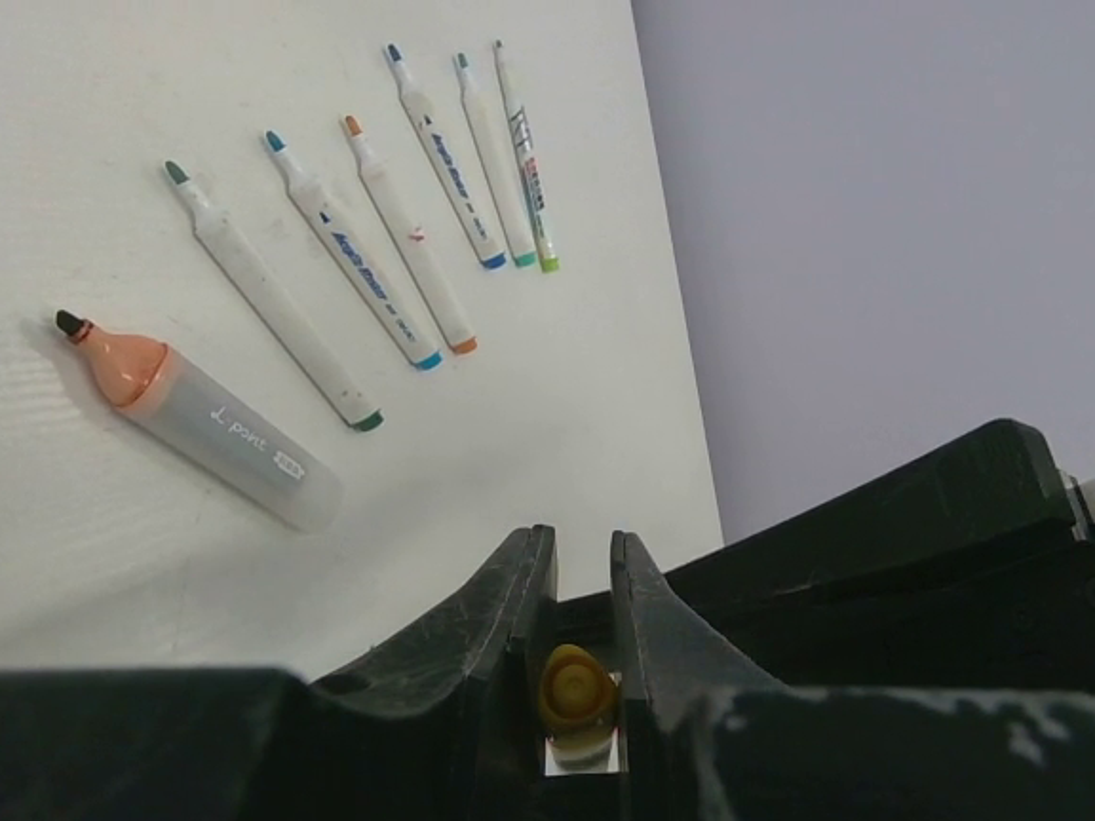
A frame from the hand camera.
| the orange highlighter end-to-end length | 4 inches |
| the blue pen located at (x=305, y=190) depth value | 11 inches |
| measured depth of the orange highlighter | 8 inches |
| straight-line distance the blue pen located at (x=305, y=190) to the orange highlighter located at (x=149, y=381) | 4 inches |
